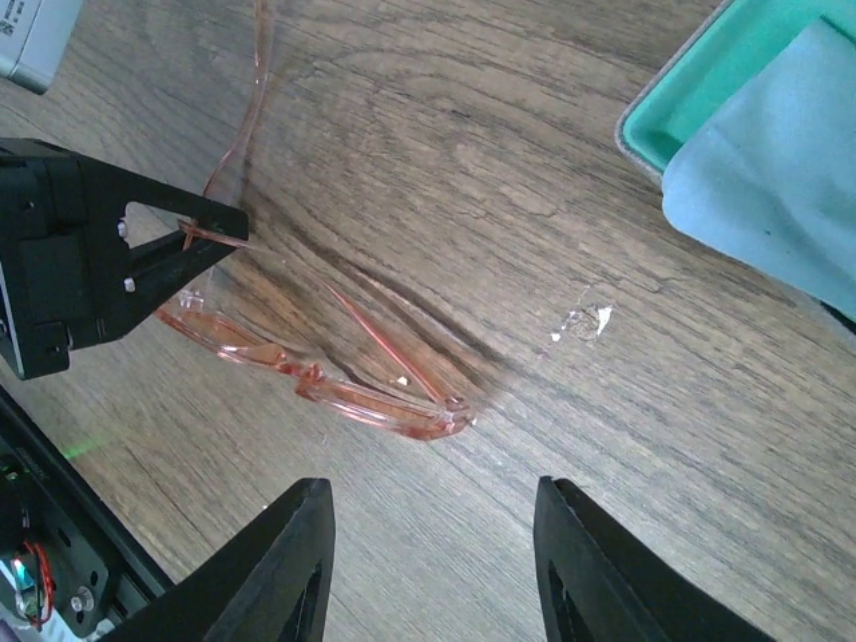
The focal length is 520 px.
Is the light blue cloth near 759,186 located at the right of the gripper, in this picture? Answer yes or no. Yes
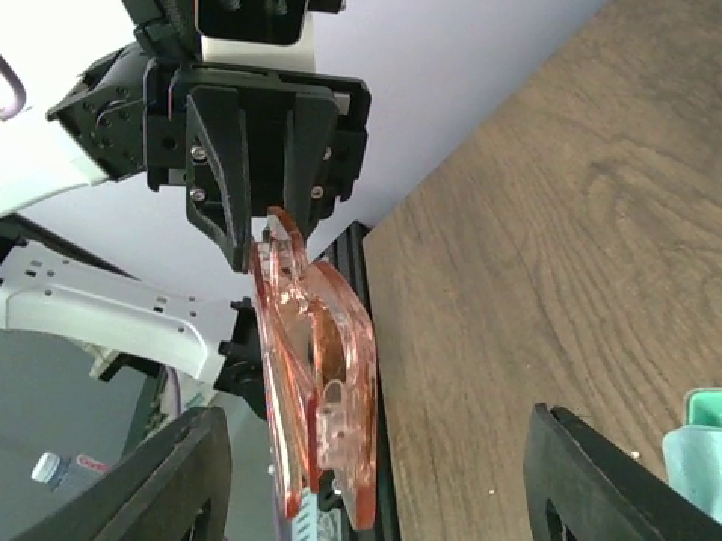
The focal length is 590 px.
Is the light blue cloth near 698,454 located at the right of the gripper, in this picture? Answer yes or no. Yes
